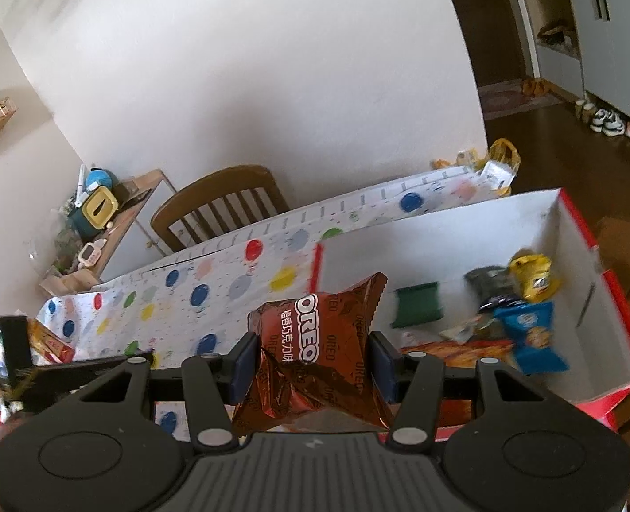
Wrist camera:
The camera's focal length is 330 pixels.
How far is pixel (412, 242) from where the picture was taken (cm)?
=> 34.9 cm
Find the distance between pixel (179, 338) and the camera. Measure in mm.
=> 515 mm
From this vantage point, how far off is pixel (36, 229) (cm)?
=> 86.8 cm
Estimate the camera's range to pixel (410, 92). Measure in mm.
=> 1043 mm
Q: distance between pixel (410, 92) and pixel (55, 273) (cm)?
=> 130.8 cm
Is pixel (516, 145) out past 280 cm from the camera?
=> Nope
